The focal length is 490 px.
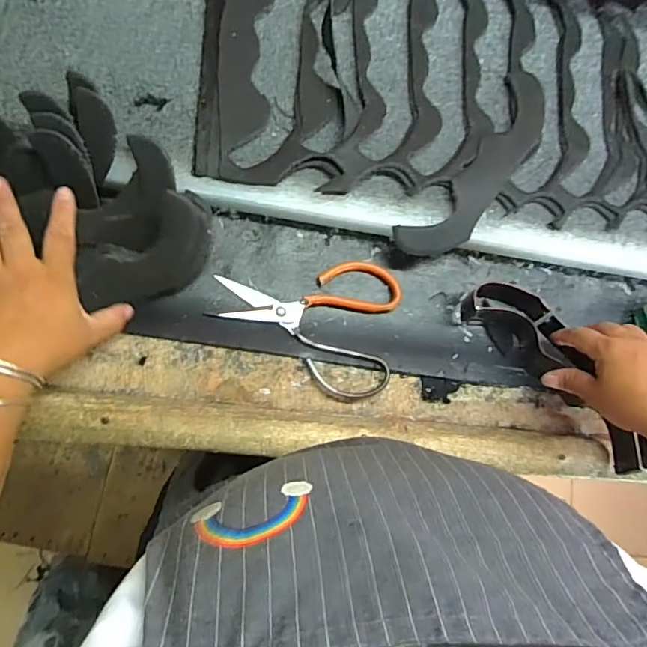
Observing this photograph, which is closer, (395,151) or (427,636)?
(427,636)

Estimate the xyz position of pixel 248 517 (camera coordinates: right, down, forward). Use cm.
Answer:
(-3.9, 10.0, 25.2)

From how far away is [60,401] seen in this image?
415 millimetres

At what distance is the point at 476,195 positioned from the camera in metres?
0.50

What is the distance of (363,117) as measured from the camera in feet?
1.58

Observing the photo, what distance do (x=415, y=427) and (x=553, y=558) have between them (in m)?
0.23

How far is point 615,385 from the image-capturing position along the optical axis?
41.0cm

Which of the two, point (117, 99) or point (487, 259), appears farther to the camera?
point (487, 259)

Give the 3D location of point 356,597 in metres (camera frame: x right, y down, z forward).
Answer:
(0.014, 0.117, 0.209)

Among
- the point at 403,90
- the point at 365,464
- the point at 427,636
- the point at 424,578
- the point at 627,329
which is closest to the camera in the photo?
the point at 427,636

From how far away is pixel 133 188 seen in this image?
0.45m

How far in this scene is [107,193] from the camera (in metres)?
0.46

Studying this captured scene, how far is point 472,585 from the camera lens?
0.21 metres

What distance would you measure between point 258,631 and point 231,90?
44.5 centimetres

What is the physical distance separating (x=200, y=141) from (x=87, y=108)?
3.82 inches

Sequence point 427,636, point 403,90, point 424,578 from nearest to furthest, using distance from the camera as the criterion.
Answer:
1. point 427,636
2. point 424,578
3. point 403,90

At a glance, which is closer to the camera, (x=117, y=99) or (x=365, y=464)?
(x=365, y=464)

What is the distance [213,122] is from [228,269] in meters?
0.14

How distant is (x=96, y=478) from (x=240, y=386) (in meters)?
0.99

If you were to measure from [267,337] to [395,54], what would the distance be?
1.059 ft

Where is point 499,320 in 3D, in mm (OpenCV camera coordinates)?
(193, -4, 534)

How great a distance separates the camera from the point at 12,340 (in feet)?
1.16

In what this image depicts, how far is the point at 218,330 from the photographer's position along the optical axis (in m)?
0.47
